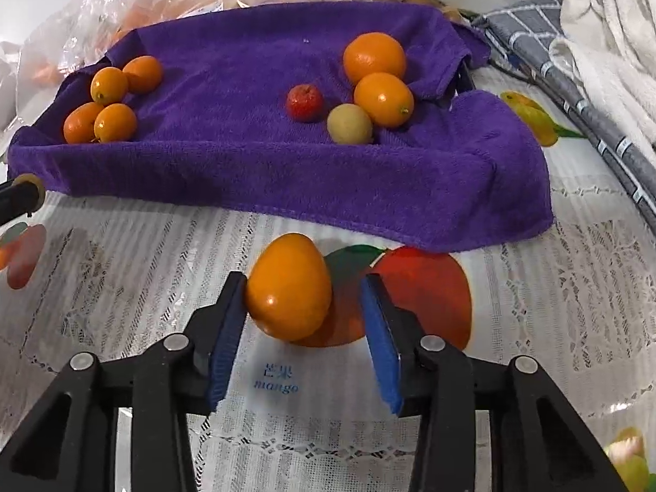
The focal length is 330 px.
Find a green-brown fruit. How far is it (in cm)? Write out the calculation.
Location: (349, 124)
Opposite edges: (326, 124), (372, 124)
Apparent size = 372 - 326 = 46 px
Real size ~ 2.4 cm
Distance = focal length * real size / apparent size = 330 * 2.4 / 46 = 17.2 cm
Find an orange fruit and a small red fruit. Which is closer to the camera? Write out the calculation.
Orange fruit: pixel (289, 286), depth ~ 10.5 cm
Small red fruit: pixel (304, 102), depth ~ 18.3 cm
Compare the depths: 10.5 < 18.3
Closer: orange fruit
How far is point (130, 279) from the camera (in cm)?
14.3
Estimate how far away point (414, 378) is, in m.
0.066
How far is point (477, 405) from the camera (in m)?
0.061
